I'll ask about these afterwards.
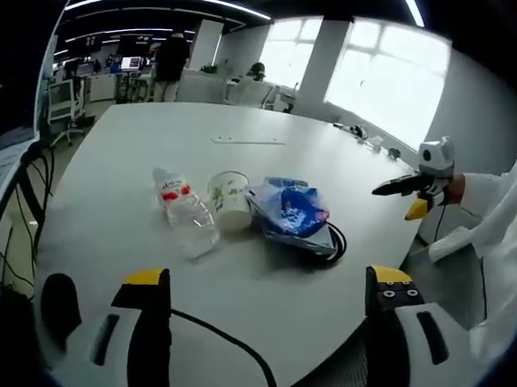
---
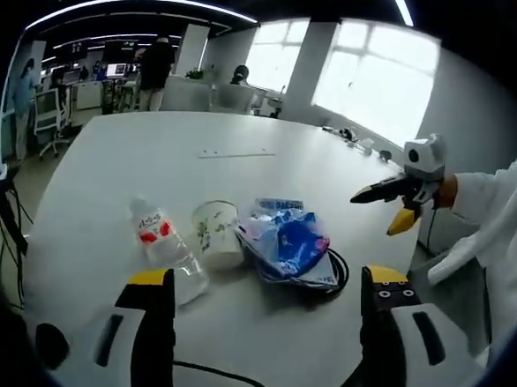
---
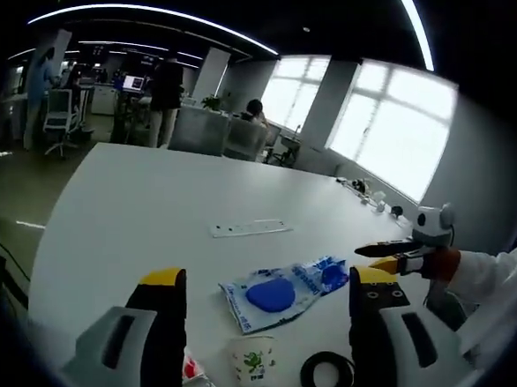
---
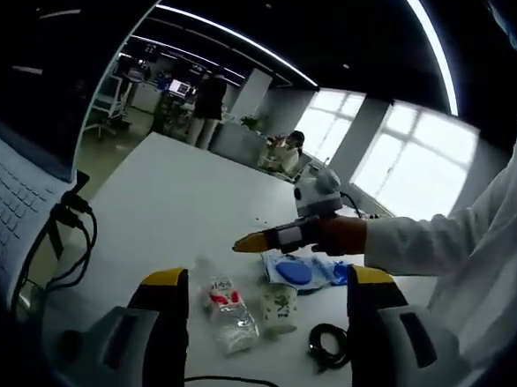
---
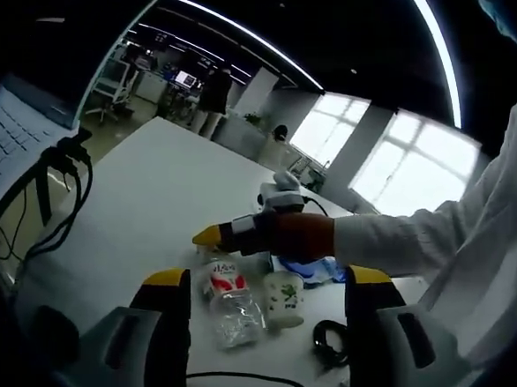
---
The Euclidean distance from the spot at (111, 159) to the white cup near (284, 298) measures forty-six centimetres.
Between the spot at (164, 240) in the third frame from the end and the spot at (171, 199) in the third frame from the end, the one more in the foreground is the spot at (164, 240) in the third frame from the end.
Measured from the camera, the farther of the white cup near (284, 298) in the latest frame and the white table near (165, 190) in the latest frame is the white table.
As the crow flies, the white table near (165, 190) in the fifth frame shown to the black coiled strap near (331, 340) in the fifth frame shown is forty-seven centimetres.
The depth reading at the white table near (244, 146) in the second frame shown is sixty-six centimetres.
